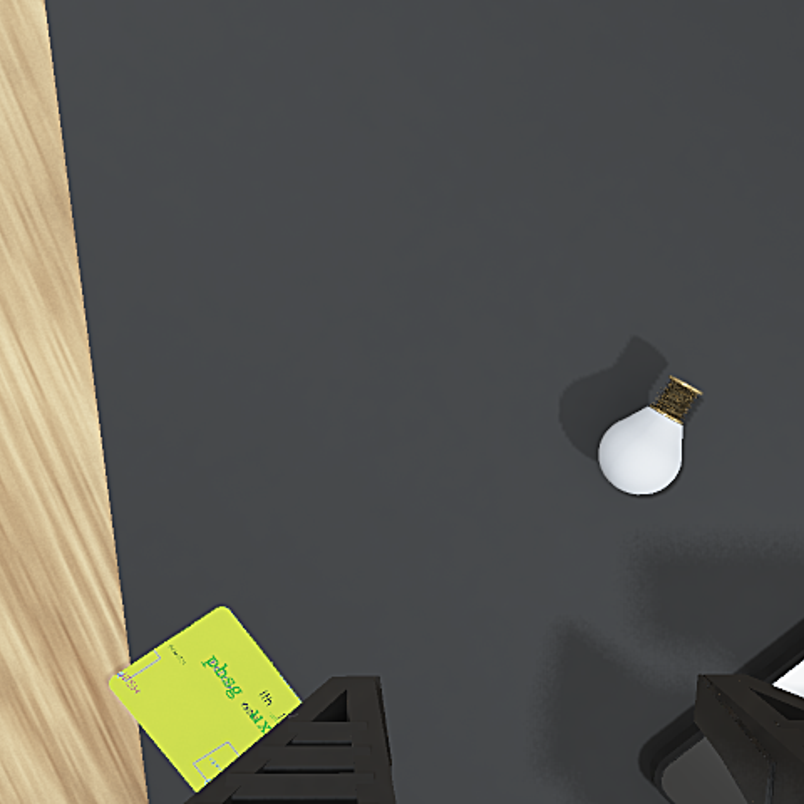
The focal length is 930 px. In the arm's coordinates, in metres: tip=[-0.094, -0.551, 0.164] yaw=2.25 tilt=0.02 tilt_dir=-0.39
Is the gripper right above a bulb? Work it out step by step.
Bulb: at (647, 443)
Spot straight below the gripper: (401, 369)
Gap right in the picture ≈ 0.074 m
Gap up in the picture ≈ -0.020 m
Picture right, in the arm's axes = (cos(yaw), sin(yaw)) = (cos(2.25), sin(2.25)) = (-0.628, 0.778)
Picture up, in the arm's axes = (-sin(yaw), cos(yaw)) = (-0.778, -0.628)
Move = gap right × picture right + gap up × picture up = 0.074 × (-0.628, 0.778) + (-0.020) × (-0.778, -0.628) = (-0.031, 0.070) m
New position = tip + move = (-0.094, -0.551) + (-0.031, 0.070) = (-0.125, -0.481) m
Distance to move = √((-0.031)² + 0.070²) = 0.077 m
Lined up (within 0.02 m)? 0.077 ≥ 0.02, so no
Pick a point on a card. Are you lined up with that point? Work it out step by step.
Card: at (205, 695)
Spot straight below the gripper: (401, 369)
Gap right in the picture ≈ -0.070 m
Gap up in the picture ≈ -0.120 m
Picture right, in the arm's axes = (cos(yaw), sin(yaw)) = (cos(2.25), sin(2.25)) = (-0.628, 0.778)
Picture up, in the arm's axes = (-sin(yaw), cos(yaw)) = (-0.778, -0.628)
Move = gap right × picture right + gap up × picture up = -0.070 × (-0.628, 0.778) + (-0.120) × (-0.778, -0.628) = (0.137, 0.021) m
New position = tip + move = (-0.094, -0.551) + (0.137, 0.021) = (0.043, -0.530) m
Distance to move = √(0.137² + 0.021²) = 0.139 m
Lined up (within 0.02 m)? 0.139 ≥ 0.02, so no
